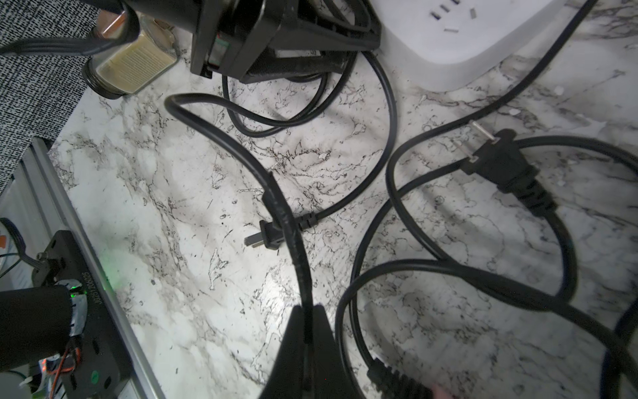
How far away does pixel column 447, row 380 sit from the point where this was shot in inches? 4.9 inches
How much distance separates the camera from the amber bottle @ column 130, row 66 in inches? 10.1 inches
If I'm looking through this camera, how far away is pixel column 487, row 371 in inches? 4.7 inches
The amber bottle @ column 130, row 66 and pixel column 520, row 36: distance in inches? 14.1 inches
